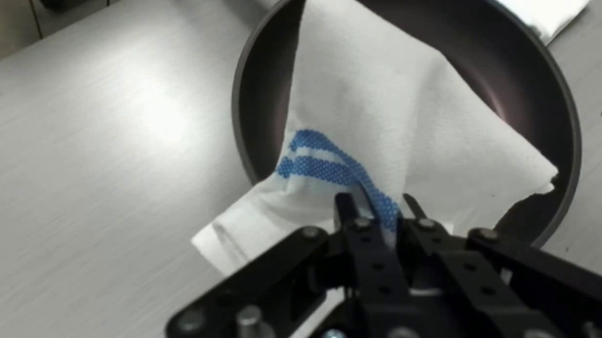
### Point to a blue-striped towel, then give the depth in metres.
(368,93), 0.158 m

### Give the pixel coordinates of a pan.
(511,73)

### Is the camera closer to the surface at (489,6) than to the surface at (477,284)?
Nope

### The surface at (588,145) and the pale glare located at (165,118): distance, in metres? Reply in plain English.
The distance is about 0.440 m.

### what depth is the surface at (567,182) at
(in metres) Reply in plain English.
About 0.306 m from the camera.

